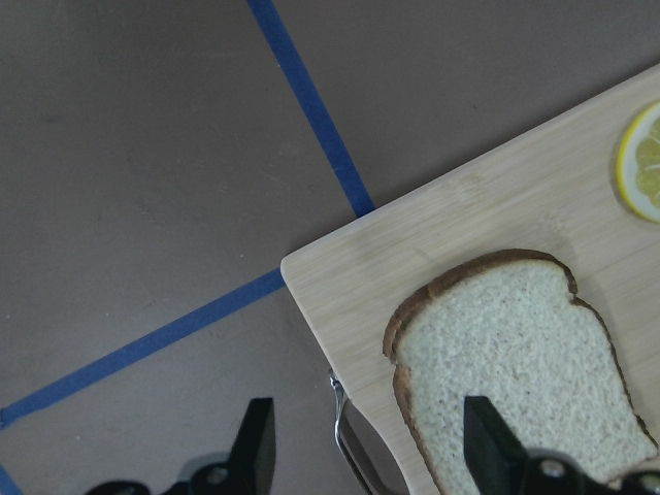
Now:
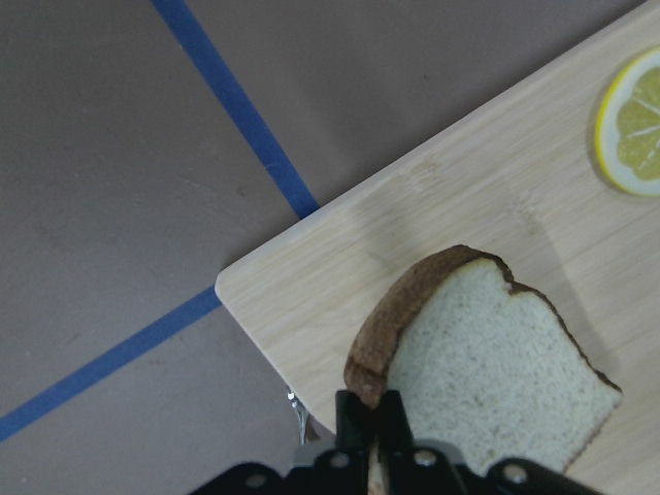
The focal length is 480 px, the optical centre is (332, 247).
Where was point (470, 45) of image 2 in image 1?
[514, 85]
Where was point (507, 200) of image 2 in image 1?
[539, 215]
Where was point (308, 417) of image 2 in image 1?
[346, 401]
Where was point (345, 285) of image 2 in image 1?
[393, 276]
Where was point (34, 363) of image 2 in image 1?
[110, 324]
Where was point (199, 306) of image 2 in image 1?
[262, 287]
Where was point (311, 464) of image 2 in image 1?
on the gripper
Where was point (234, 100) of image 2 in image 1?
[316, 112]
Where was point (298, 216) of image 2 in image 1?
[356, 214]
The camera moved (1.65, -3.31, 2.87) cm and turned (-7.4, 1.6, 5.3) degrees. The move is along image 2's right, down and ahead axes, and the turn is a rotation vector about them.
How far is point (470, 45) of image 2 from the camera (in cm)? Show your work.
Same point in image 1: (514, 85)
Lens distortion: small
With the camera's turn undone = (514, 85) rotated by (7.4, -1.6, -5.3) degrees = (489, -2)
Disparity in y = -2 - 45 = -47 px
Pixels from centre = -2 - 247 = -249 px
Depth = (focal length * move down - pixels from centre * move ahead) / disparity = (480 * (-3.31) - (-249) * 2.87) / (-47) = (-1588.8 - (-714.63)) / (-47) = -874.17 / (-47) = 18.6 cm
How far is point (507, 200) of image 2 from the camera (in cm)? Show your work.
Same point in image 1: (539, 215)
Lens distortion: small
With the camera's turn undone = (539, 215) rotated by (7.4, -1.6, -5.3) degrees = (520, 134)
Disparity in y = 134 - 200 = -66 px
Pixels from centre = 134 - 247 = -113 px
Depth = (focal length * move down - pixels from centre * move ahead) / disparity = (480 * (-3.31) - (-113) * 2.87) / (-66) = (-1588.8 - (-324.31)) / (-66) = -1264.49 / (-66) = 19.2 cm
